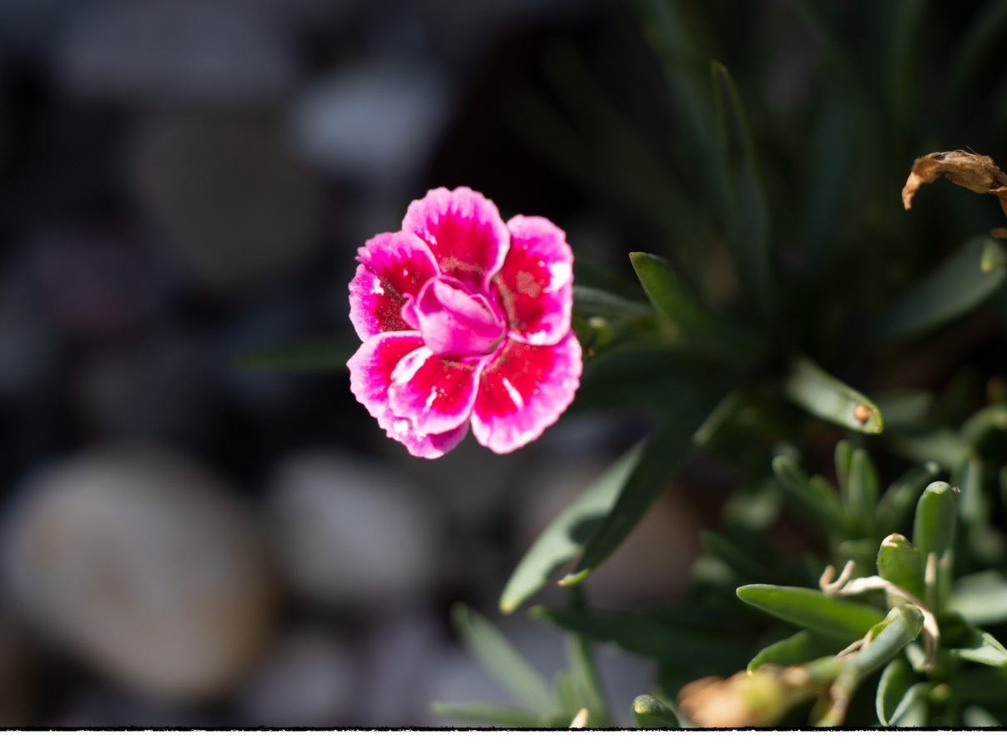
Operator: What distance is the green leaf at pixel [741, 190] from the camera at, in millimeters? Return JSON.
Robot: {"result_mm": 197}
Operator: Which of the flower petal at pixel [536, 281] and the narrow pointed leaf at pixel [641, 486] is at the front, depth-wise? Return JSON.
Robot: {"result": "flower petal"}
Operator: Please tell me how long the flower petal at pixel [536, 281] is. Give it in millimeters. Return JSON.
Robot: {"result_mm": 15}
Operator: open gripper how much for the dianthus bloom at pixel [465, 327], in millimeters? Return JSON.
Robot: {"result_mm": 30}
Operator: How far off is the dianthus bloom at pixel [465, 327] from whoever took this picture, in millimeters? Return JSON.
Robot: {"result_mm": 153}
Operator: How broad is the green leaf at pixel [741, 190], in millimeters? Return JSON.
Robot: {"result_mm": 6}
